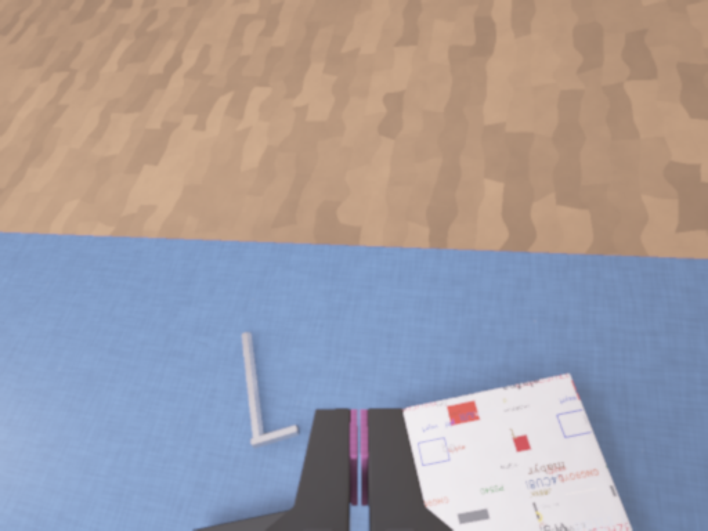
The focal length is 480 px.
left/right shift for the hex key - Left by 7.4 cm
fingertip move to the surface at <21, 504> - Left by 24.8 cm, down by 20.7 cm and forward by 15.7 cm
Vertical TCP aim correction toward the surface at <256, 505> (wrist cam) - Down
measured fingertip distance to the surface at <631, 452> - 23.4 cm
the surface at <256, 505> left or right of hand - Left
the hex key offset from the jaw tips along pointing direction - 17.9 cm
